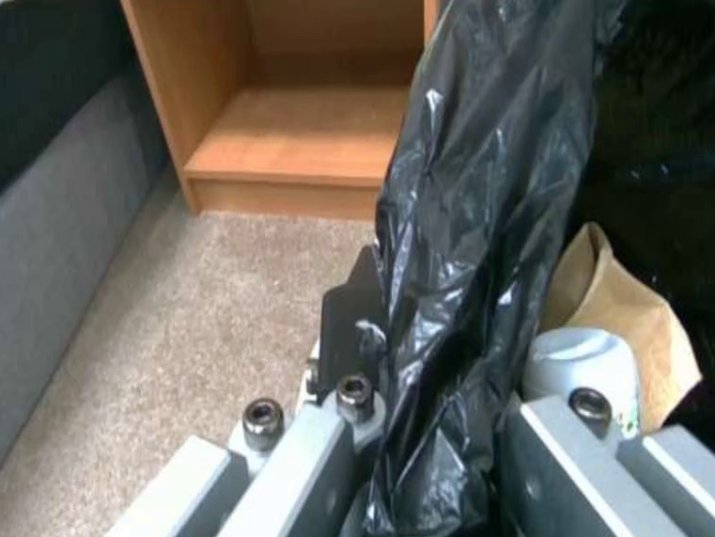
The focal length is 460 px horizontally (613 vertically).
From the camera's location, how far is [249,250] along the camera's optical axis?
66.9 centimetres

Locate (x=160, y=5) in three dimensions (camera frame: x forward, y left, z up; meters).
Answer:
(0.604, 0.269, 0.268)

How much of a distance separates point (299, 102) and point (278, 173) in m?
0.153

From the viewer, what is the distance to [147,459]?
484 millimetres

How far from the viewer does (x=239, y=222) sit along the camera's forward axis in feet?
2.328

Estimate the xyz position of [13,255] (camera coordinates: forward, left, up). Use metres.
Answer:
(0.486, 0.385, 0.011)

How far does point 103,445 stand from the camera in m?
0.500

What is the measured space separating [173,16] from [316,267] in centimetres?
33.8

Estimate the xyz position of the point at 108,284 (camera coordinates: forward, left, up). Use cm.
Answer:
(65.7, 37.0, -1.8)

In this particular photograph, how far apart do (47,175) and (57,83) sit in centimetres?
8.5

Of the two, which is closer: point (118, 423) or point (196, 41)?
point (118, 423)

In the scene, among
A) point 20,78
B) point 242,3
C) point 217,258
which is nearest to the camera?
point 20,78

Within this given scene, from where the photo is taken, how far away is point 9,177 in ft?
1.560

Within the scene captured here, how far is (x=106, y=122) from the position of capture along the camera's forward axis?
0.645 metres

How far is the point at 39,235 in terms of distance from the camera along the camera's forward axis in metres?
0.522

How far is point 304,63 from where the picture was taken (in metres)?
0.850

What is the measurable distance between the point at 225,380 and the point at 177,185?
14.10 inches

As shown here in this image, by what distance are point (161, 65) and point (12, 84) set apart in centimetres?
19.5

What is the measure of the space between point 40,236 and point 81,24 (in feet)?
0.676

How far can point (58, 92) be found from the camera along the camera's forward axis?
1.742 ft

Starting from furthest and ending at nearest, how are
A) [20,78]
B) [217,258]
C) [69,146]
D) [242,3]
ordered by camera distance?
1. [242,3]
2. [217,258]
3. [69,146]
4. [20,78]

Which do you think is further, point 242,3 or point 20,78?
point 242,3

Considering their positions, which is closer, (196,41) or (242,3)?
(196,41)
